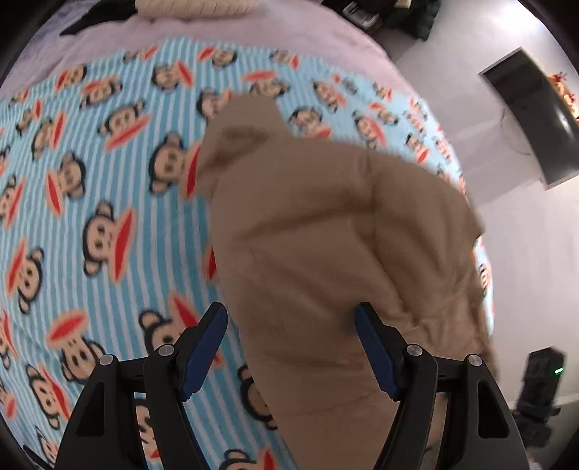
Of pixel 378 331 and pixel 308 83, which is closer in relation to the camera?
pixel 378 331

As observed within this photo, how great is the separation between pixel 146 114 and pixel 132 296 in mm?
225

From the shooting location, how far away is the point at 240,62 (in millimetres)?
288

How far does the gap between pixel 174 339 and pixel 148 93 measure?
1.042ft

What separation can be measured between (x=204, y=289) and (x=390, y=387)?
0.18 meters

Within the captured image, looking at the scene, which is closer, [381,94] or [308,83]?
[308,83]

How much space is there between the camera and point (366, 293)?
11.9 centimetres

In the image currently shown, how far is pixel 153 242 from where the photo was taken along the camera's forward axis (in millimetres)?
190

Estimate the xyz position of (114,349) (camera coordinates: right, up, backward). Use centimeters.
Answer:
(-16.9, -9.8, -14.7)

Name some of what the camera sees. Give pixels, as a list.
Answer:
- cream pillow (195,7)
- lilac bedsheet (253,32)
- dark screen (532,108)
- monkey-print blanket (90,202)
- tan puffer jacket (325,231)

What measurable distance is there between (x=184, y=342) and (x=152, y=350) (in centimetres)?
13.4

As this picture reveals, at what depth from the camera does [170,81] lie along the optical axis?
0.22 meters

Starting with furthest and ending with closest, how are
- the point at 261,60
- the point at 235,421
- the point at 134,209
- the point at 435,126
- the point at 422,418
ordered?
1. the point at 435,126
2. the point at 261,60
3. the point at 134,209
4. the point at 235,421
5. the point at 422,418

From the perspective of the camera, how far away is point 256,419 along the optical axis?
0.17 metres

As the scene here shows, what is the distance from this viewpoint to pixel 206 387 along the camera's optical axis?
170 mm

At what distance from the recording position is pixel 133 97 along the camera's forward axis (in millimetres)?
200

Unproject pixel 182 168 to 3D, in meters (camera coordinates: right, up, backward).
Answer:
(-0.121, 0.088, -0.218)

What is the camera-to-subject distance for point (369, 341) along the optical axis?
9.6 centimetres
